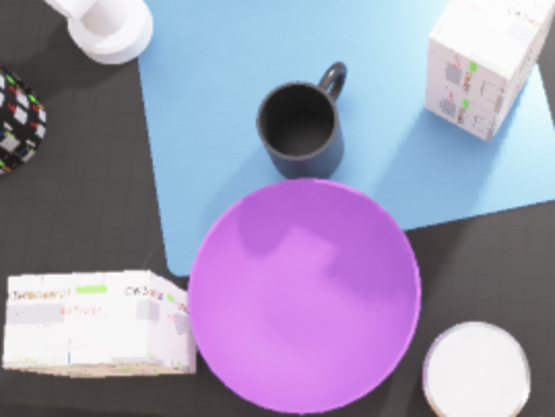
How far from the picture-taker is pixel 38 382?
0.86 m

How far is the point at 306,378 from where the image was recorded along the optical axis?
81.7 centimetres

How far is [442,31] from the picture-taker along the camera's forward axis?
0.70m

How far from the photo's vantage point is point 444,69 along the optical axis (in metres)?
0.74

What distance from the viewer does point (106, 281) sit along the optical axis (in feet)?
2.31

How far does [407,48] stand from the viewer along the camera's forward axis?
2.882ft

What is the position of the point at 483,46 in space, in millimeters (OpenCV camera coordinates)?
(147, -116, 693)

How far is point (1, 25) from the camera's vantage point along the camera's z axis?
3.065 ft

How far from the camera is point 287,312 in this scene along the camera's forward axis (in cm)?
84.0

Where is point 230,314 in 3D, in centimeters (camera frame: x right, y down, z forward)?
(-3.8, 8.7, 83.6)

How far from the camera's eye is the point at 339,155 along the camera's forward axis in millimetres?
843
